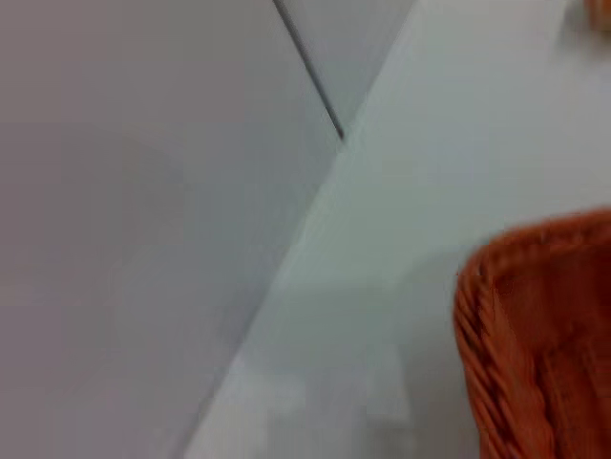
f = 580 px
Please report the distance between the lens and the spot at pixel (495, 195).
13.3 inches
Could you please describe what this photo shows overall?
The photo shows a pale, smooth surface meeting a plain grey panel with a dark seam near the top. A reddish-brown woven basket is partly visible at the lower right, and a bit of an orange-brown object shows in the top right corner. Soft shadows fall across the pale surface.
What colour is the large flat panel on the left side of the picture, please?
The panel is grey.
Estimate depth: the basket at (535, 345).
10.9 inches
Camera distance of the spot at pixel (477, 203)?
13.4 inches
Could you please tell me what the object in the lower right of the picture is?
It is a woven basket, only partly in view.
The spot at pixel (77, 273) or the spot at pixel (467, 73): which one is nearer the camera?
The spot at pixel (77, 273)
